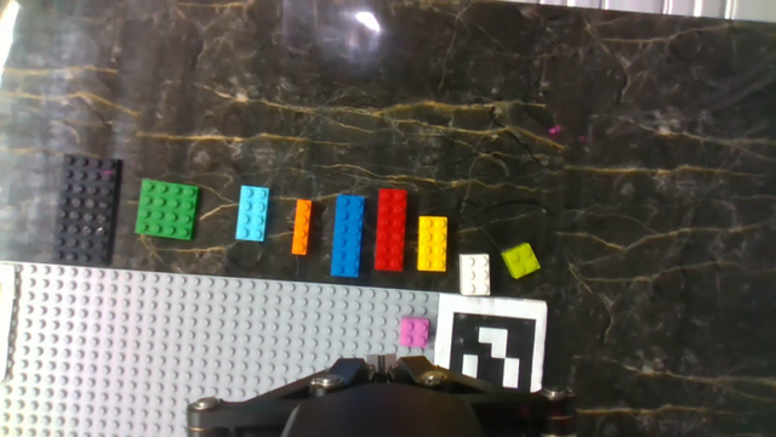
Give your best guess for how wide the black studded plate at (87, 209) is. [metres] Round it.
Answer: 0.03m
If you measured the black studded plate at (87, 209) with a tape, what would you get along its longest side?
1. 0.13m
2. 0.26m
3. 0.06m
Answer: 3
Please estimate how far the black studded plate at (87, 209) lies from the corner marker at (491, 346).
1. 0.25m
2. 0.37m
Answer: 1
